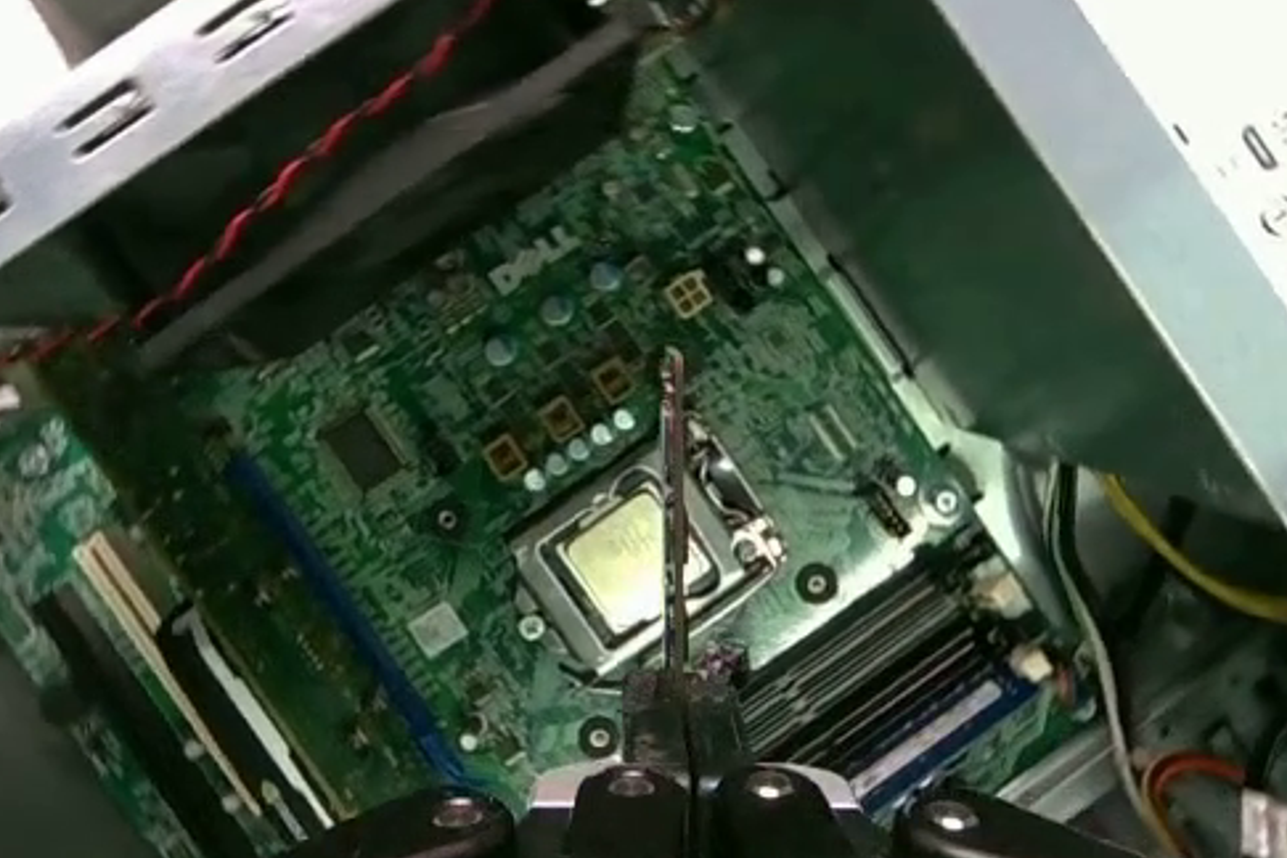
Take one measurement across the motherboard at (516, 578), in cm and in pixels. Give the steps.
Real size ≈ 24.6 cm
Endpoints: (110, 788), (892, 385)
Size in the image = √((892 − 110)² + (788 − 385)²) = 880 px
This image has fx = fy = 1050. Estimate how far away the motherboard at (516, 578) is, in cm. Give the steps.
Distance = focal length × real size ÷ size in the image = 1050 × 24.6 ÷ 880 = 29.4 cm
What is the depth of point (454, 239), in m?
0.243
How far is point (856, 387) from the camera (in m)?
0.300
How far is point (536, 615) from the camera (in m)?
0.292
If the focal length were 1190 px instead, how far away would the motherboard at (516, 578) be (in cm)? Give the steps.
Distance = focal length × real size ÷ size in the image = 1190 × 24.6 ÷ 880 = 33.3 cm
